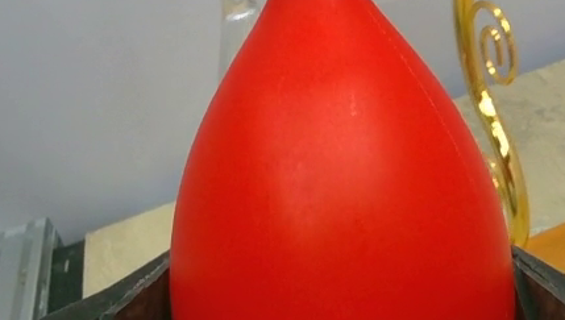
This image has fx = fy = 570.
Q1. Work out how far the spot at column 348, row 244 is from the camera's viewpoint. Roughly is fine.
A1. About 8 cm.

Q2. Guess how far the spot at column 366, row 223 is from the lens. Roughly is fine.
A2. 8 cm, roughly.

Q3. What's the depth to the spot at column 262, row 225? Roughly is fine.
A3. 9 cm, roughly.

